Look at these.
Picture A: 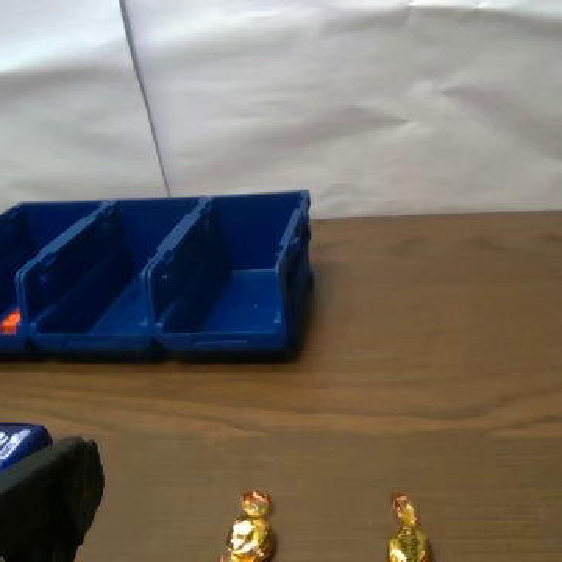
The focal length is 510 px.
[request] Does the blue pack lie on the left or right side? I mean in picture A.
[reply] left
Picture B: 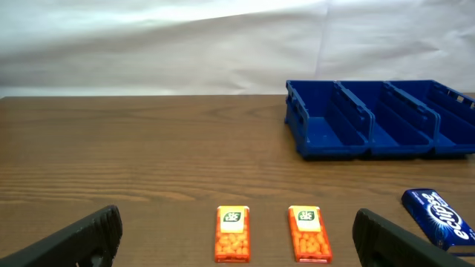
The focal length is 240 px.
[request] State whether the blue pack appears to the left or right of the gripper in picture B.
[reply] right
